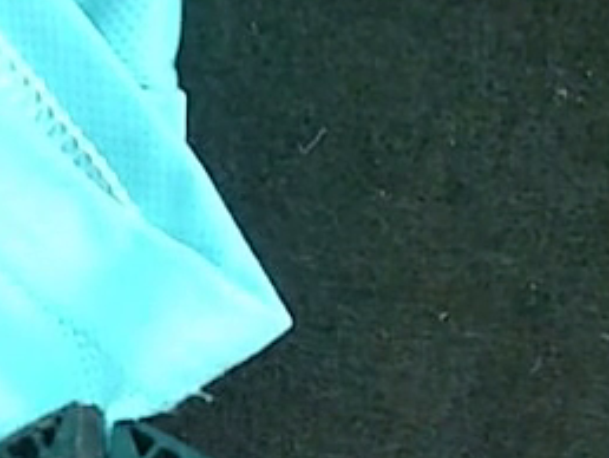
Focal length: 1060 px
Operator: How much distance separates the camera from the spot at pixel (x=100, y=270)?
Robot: It's roughly 15 centimeters from the lens.
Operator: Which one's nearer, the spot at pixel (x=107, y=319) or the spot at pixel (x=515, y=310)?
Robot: The spot at pixel (x=107, y=319) is closest.
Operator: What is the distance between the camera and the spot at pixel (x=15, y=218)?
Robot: Approximately 15 centimeters.
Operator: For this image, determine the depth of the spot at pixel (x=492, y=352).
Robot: Around 17 centimeters.
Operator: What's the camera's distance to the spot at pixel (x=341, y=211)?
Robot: Maybe 16 centimeters.
